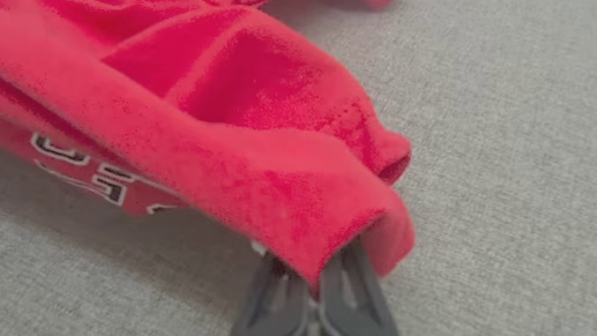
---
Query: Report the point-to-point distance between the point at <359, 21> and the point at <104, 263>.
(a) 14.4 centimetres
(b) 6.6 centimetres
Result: (a)
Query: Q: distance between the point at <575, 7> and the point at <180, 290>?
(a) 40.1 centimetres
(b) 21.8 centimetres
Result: (b)
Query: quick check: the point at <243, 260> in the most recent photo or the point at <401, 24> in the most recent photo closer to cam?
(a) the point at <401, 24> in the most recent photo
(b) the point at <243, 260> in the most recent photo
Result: (b)
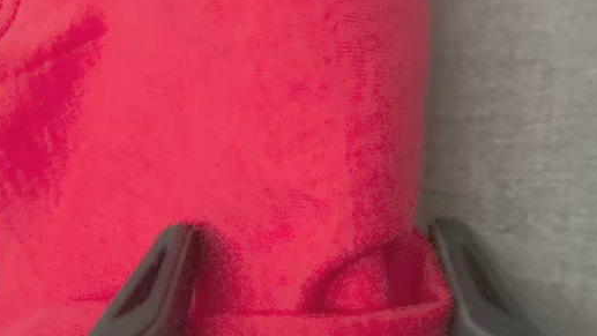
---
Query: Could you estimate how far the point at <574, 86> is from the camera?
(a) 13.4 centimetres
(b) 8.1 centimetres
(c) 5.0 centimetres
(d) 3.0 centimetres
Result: (b)
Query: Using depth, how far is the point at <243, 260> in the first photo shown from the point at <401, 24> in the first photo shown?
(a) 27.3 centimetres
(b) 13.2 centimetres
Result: (b)
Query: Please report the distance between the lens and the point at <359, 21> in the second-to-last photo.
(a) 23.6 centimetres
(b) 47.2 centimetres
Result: (a)
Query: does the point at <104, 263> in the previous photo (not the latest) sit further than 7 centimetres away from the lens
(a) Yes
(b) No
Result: (a)
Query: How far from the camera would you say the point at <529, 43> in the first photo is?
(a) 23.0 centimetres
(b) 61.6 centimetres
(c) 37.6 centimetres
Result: (a)
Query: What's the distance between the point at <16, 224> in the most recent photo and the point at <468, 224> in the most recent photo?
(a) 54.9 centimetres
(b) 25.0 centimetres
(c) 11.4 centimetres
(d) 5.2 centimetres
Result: (c)
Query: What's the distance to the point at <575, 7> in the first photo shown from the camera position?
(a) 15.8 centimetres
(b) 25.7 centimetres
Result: (b)
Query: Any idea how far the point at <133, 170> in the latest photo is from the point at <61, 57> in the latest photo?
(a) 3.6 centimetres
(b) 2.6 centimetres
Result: (a)
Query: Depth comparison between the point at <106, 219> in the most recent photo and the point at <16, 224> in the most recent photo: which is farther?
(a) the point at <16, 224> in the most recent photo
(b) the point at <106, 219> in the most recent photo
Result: (a)
